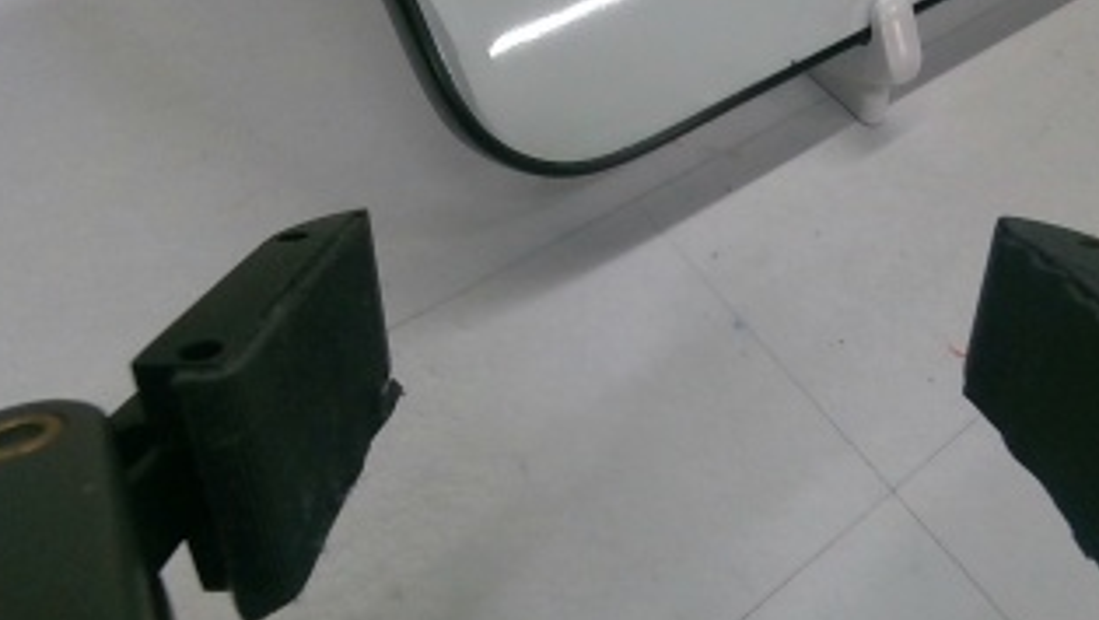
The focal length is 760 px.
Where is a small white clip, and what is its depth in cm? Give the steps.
Pixel: (876, 64)
Opposite edges: (840, 103), (915, 20)
Apparent size = √((915 − 840)² + (103 − 20)²) = 112 px
True size ≈ 2.9 cm
Depth = focal length × true size ÷ apparent size = 760 × 2.9 ÷ 112 = 19.7 cm
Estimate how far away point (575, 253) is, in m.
0.183
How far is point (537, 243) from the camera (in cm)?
18.3
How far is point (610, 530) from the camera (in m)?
0.151
